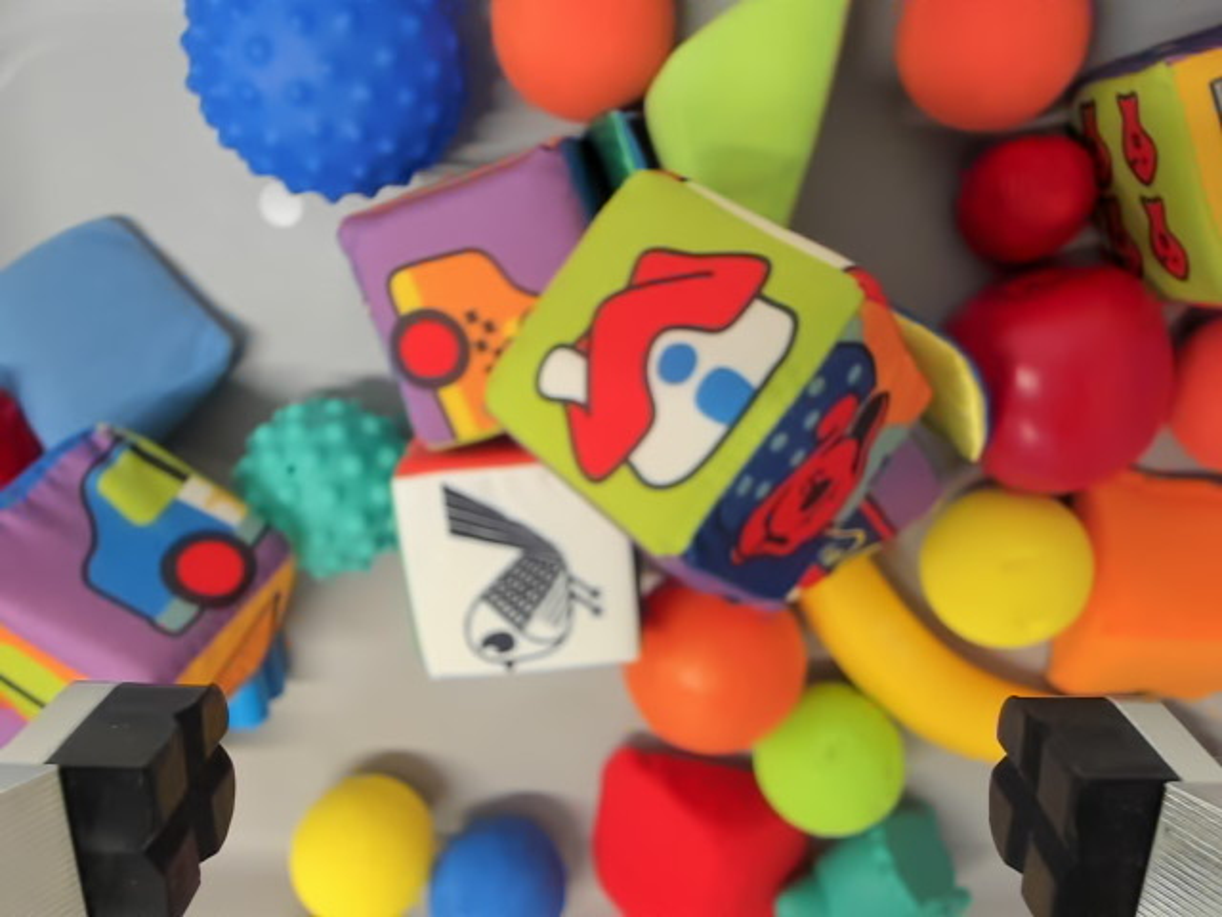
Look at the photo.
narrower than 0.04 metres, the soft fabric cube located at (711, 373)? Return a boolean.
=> false
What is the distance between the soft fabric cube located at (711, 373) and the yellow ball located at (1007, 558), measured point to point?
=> ~0.188 metres
